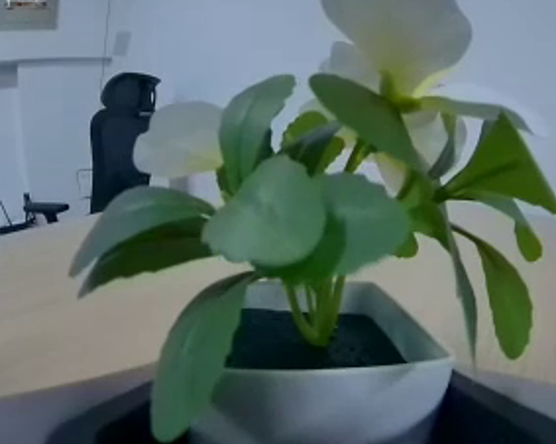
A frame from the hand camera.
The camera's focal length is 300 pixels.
<question>From where this photo was taken, how far away is point (144, 297) in cm? Tell me briefly.</question>
<answer>Along the camera's viewing axis, point (144, 297) is 24 cm out.</answer>
<question>Which of point (93, 61) and point (234, 73) is at the greater distance from the camera? Use a full sentence.</question>
<answer>Of point (93, 61) and point (234, 73), the more remote from the camera is point (93, 61).</answer>
<question>How far into the scene is point (158, 321), counting from the camera in cm? Tell me briefly.</question>
<answer>The scene depth at point (158, 321) is 20 cm.</answer>
<question>What's the depth of point (63, 193) in this frame in cm? Use a full sentence.</question>
<answer>From the viewpoint of this photo, point (63, 193) is 185 cm away.</answer>
<question>distance point (93, 61) and point (63, 193)
Answer in cm. Use a full sentence.</question>
<answer>The actual distance between point (93, 61) and point (63, 193) is close to 90 cm.</answer>
